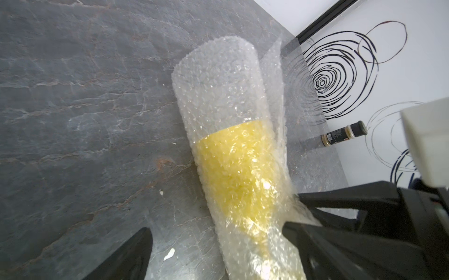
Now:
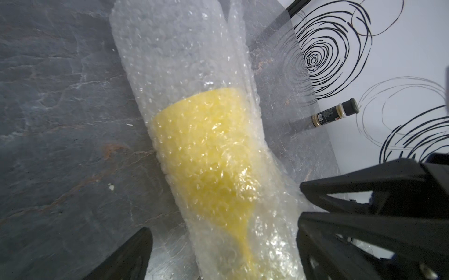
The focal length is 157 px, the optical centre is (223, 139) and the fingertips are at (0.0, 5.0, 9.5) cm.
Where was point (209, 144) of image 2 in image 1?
[244, 164]
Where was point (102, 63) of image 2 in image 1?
[156, 95]
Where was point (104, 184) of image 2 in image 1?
[157, 190]
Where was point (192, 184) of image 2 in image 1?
[228, 194]
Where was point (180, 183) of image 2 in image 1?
[218, 193]
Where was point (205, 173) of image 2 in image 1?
[239, 186]
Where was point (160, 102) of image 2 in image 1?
[209, 130]
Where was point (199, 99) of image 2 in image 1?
[238, 130]
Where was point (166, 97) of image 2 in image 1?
[214, 127]
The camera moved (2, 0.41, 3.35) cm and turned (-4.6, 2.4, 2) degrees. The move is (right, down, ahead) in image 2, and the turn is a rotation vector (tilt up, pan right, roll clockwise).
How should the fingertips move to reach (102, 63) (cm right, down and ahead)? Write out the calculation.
In image 1: (156, 95)
Lens distortion: small
Without the rotation = (156, 95) rotated by (4.6, -2.4, -2) degrees = (144, 83)
Disparity in x = 144 − 102 = 42 px
Pixels from centre = 144 − 223 = -79 px
Depth = (focal length × move right − pixels from centre × move ahead) / disparity = (157 × 2 − (-79) × 3.35) / 42 = (314 − (-264.65)) / 42 = 578.65 / 42 = 13.8 cm
Right of the camera ≈ -10.6 cm
Down from the camera ≈ -6.3 cm
Offset = (right, down, depth) − fingertips = (-10.6, -6.3, 13.8) − (0.0, 5.0, 9.5) = (-10.6, -11.3, 4.3) cm
Would closing now pinch that exact spot? no
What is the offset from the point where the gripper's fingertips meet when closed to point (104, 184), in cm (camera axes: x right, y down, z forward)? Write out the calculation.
In image 1: (157, 190)
Lens distortion: small
Without the rotation = (157, 190) rotated by (4.6, -2.4, -2) degrees = (152, 180)
Disparity in x = 152 − 104 = 48 px
Pixels from centre = 152 − 223 = -71 px
Depth = (focal length × move right − pixels from centre × move ahead) / disparity = (157 × 2 − (-71) × 3.35) / 48 = (314 − (-237.85)) / 48 = 551.85 / 48 = 11.5 cm
Right of the camera ≈ -8.7 cm
Down from the camera ≈ 3.1 cm
Offset = (right, down, depth) − fingertips = (-8.7, 3.1, 11.5) − (0.0, 5.0, 9.5) = (-8.7, -1.9, 2.0) cm
Would closing now pinch that exact spot? no
